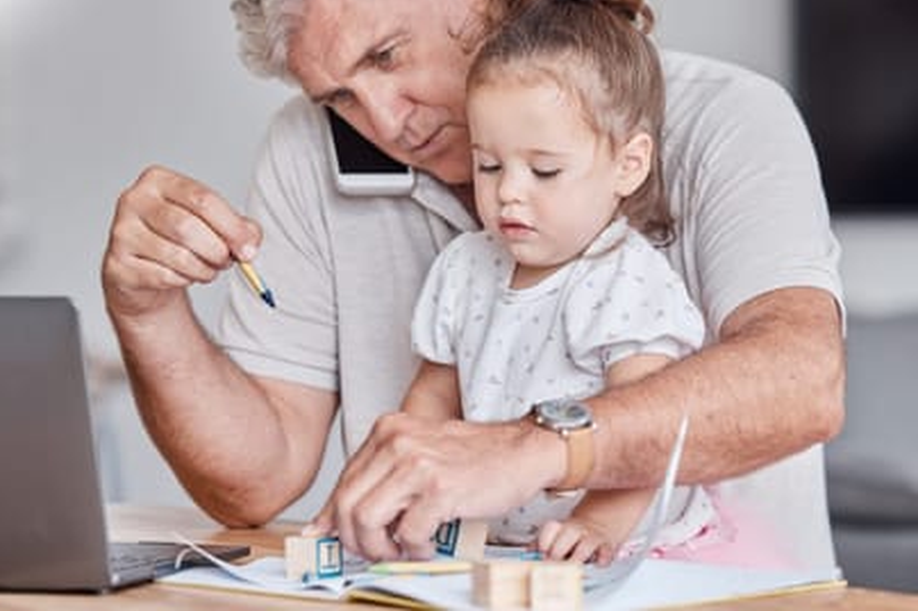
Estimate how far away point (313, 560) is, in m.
1.563
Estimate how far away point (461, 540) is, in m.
1.628
